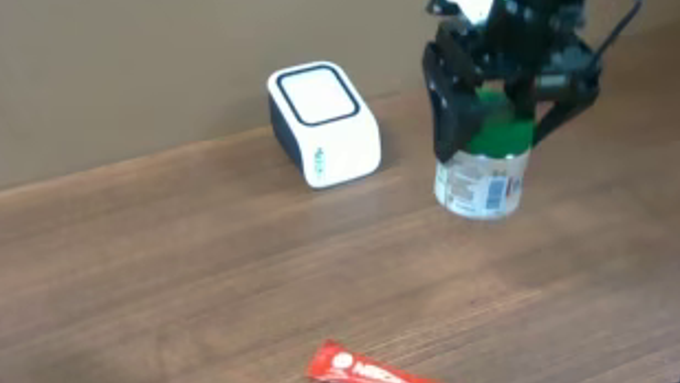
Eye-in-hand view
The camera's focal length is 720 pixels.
I'm trying to tell which is farther from the camera, the surface at (362, 348) or the surface at (397, 49).
(A) the surface at (397, 49)
(B) the surface at (362, 348)
=> (A)
dist the surface at (362, 348) to the surface at (159, 289)?
(A) 69.6 centimeters
(B) 36.1 centimeters
(C) 18.7 centimeters
=> (C)
Tell me the distance from the viewpoint to the surface at (417, 185).
(A) 129.1 centimeters
(B) 73.9 centimeters
(C) 42.3 centimeters
(D) 225.8 centimeters
=> (B)
Tell me the distance between the camera and the surface at (159, 227).
(A) 132.4 centimeters
(B) 253.6 centimeters
(C) 69.2 centimeters
=> (C)
Which of the surface at (674, 40) or the surface at (111, 157) is the shorter distance from the camera?
(A) the surface at (674, 40)
(B) the surface at (111, 157)
=> (B)
The surface at (111, 157) is how far from the surface at (674, 40)?
(A) 79.2 centimeters
(B) 114.7 centimeters
(C) 54.8 centimeters
=> (A)
